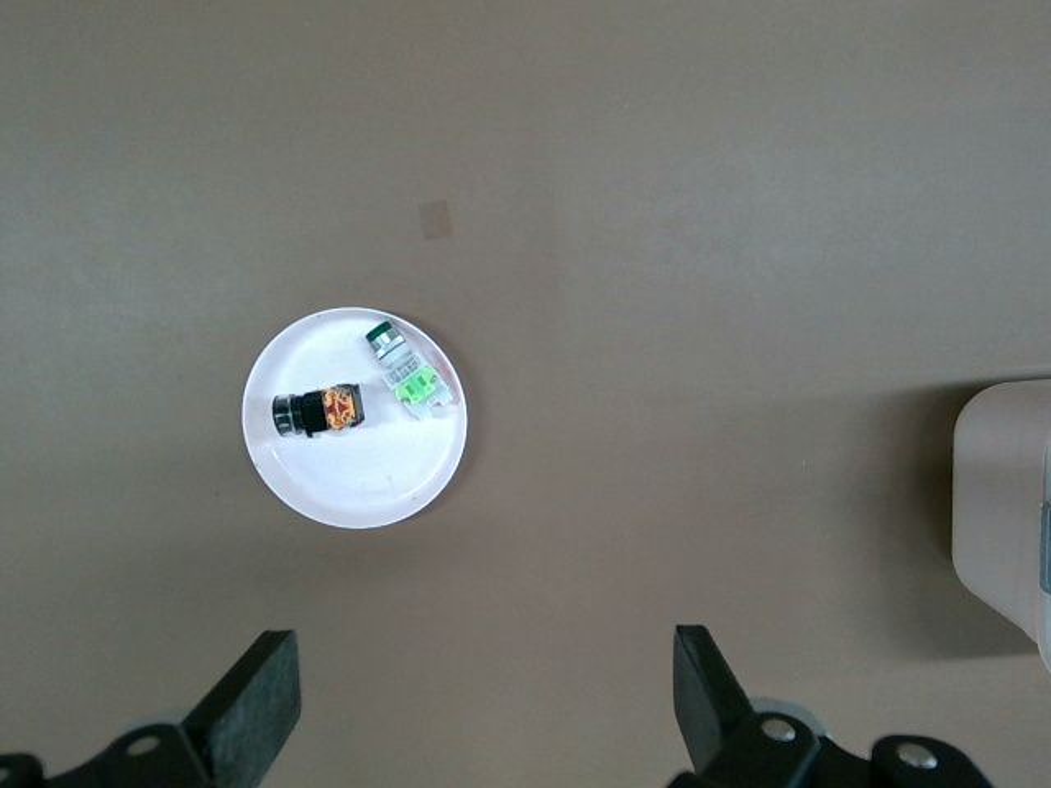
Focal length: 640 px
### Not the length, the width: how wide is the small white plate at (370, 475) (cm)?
Approximately 18.6 cm.

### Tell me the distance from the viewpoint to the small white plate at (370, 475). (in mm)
Approximately 548 mm.

